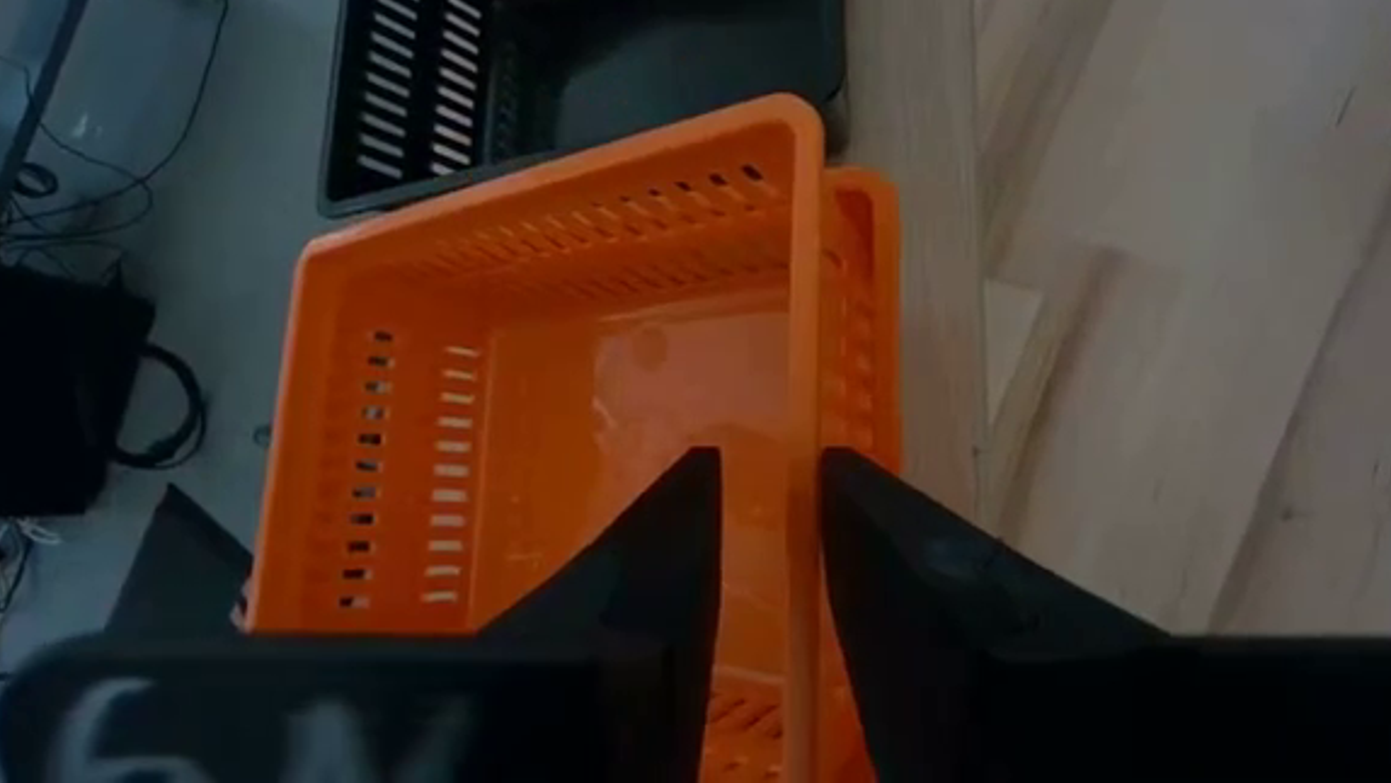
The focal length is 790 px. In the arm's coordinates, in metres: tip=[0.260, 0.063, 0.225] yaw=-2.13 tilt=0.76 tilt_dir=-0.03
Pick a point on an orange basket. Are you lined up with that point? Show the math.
Orange basket: pixel (621, 309)
Spot straight below the gripper: (996, 555)
Offset right in the image ≈ -0.064 m
Offset up in the image ≈ 0.057 m
Image right, in the arm's axes = (cos(yaw), sin(yaw)) = (cos(-2.13), sin(-2.13)) = (-0.531, -0.848)
Image up, in the arm's axes = (-sin(yaw), cos(yaw)) = (0.848, -0.531)
Move = offset right × image right + offset up × image up = -0.064 × (-0.531, -0.848) + 0.057 × (0.848, -0.531) = (0.082, 0.024) m
Goal = tip + move = (0.260, 0.063) + (0.082, 0.024) = (0.342, 0.087) m
Length of the move = √(0.082² + 0.024²) = 0.085 m
Lined up (within 0.02 m)? 0.085 ≥ 0.02, so no
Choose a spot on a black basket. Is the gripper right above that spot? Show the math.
Black basket: pixel (551, 30)
Spot straight below the gripper: (996, 555)
Offset right in the image ≈ -0.110 m
Offset up in the image ≈ 0.174 m
Image right, in the arm's axes = (cos(yaw), sin(yaw)) = (cos(-2.13), sin(-2.13)) = (-0.531, -0.848)
Image up, in the arm's axes = (-sin(yaw), cos(yaw)) = (0.848, -0.531)
Move = offset right × image right + offset up × image up = -0.110 × (-0.531, -0.848) + 0.174 × (0.848, -0.531) = (0.206, 0.001) m
Goal = tip + move = (0.260, 0.063) + (0.206, 0.001) = (0.466, 0.064) m
Length of the move = √(0.206² + 0.001²) = 0.206 m
Lined up (within 0.02 m)? 0.206 ≥ 0.02, so no
